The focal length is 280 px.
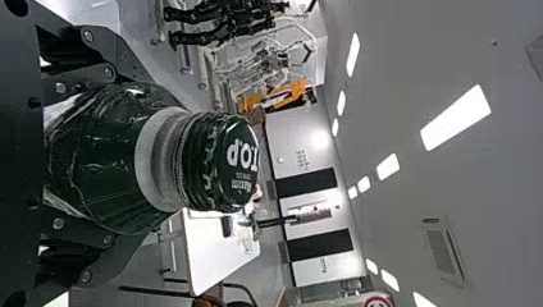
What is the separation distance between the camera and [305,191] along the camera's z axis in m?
7.570

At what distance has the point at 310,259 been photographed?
7536mm

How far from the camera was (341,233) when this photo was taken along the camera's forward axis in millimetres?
7689

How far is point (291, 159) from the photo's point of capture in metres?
7.697

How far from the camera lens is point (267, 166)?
7.508 meters

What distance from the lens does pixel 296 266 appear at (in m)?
7.507

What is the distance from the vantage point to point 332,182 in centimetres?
771.3
